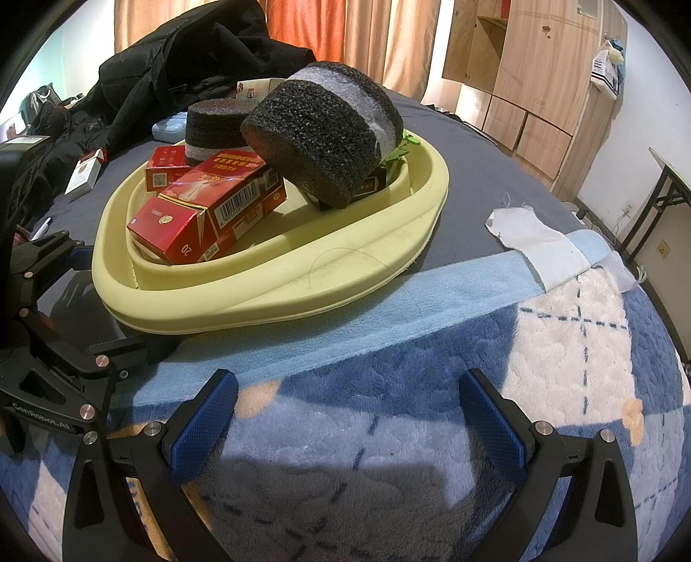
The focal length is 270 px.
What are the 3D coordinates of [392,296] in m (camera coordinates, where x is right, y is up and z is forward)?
(0.021, -0.002, 0.126)

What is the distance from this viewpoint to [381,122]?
0.350 feet

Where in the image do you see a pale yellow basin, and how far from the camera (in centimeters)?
(277, 294), 9.4 centimeters

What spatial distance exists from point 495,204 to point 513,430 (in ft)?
0.616

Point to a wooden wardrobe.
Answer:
[540,78]

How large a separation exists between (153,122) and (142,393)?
493 mm

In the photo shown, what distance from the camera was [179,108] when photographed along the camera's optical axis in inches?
12.55

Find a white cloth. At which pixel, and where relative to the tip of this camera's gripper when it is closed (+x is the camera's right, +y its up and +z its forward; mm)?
(536, 247), offset (125, 67, 15)

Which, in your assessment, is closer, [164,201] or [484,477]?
[484,477]

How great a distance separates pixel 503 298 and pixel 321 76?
144 millimetres

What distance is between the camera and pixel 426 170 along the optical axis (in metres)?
0.158

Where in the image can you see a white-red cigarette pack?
(84,173)

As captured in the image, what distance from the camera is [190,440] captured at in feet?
0.200

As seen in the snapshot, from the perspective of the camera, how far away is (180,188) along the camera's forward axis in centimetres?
12.8

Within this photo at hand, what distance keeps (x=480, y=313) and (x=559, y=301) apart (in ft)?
0.199

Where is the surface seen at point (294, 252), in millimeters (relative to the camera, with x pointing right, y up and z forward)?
(-22, 16, 102)

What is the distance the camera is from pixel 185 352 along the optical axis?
107 mm

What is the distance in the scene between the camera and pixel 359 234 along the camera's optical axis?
0.366ft

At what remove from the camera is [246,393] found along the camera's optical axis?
0.098 m

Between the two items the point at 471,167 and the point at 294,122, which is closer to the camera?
the point at 294,122

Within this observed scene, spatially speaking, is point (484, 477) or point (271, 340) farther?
point (271, 340)
